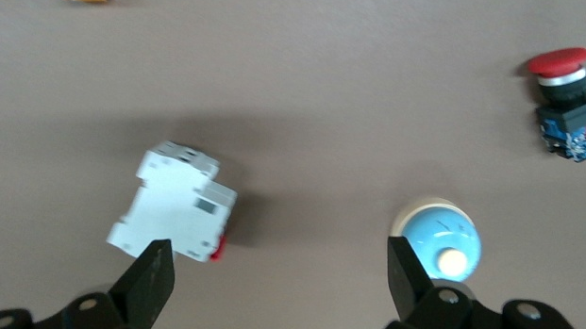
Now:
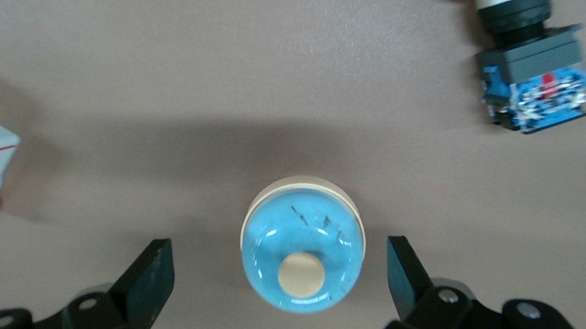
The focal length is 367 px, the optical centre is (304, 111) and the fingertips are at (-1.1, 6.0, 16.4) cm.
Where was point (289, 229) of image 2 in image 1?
[439, 235]
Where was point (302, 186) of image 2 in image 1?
[436, 205]
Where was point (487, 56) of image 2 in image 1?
[547, 113]
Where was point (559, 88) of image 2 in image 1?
out of view
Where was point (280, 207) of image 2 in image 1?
[430, 221]
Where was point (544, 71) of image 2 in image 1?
out of view
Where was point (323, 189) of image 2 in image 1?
[449, 206]
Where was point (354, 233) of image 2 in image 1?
[476, 234]
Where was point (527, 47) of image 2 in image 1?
[575, 110]
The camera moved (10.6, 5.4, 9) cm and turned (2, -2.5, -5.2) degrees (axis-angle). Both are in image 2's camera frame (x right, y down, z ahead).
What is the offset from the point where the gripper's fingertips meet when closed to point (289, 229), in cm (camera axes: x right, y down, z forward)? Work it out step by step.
Same point in image 1: (439, 235)
Lens distortion: small
With the camera's turn undone = (439, 235) rotated by (-2, 2.5, 5.2) degrees = (447, 265)
Disparity in x = 447 - 289 = 158 px
Pixels from centre = 447 - 304 = 143 px
Depth = (focal length * move right - pixels from centre * move ahead) / disparity = (367 * 10.6 - 143 * 9) / 158 = (3890.2 - 1287) / 158 = 2603.2 / 158 = 16.5 cm
Right of the camera = (x - centre x) * depth / focal length = (289 - 304) * 16.5 / 367 = -0.7 cm
Down from the camera = (y - centre y) * depth / focal length = (229 - 111) * 16.5 / 367 = 5.3 cm
Offset = (right, down, depth) - fingertips = (-0.7, 5.3, 16.5) - (-1.1, 6.0, 16.4) = (0.4, -0.7, 0.1) cm
If I closed now, would that point be between the fingertips? yes
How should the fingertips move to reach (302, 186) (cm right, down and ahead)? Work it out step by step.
Same point in image 1: (436, 205)
Lens distortion: small
With the camera's turn undone = (436, 205) rotated by (-2, 2.5, 5.2) degrees = (446, 233)
Disparity in x = 446 - 302 = 144 px
Pixels from centre = 446 - 304 = 142 px
Depth = (focal length * move right - pixels from centre * move ahead) / disparity = (367 * 10.6 - 142 * 9) / 144 = (3890.2 - 1278) / 144 = 2612.2 / 144 = 18.1 cm
Right of the camera = (x - centre x) * depth / focal length = (302 - 304) * 18.1 / 367 = -0.1 cm
Down from the camera = (y - centre y) * depth / focal length = (186 - 111) * 18.1 / 367 = 3.7 cm
Offset = (right, down, depth) - fingertips = (-0.1, 3.7, 18.1) - (-1.1, 6.0, 16.4) = (1.0, -2.3, 1.7) cm
If I closed now, would that point be between the fingertips? no
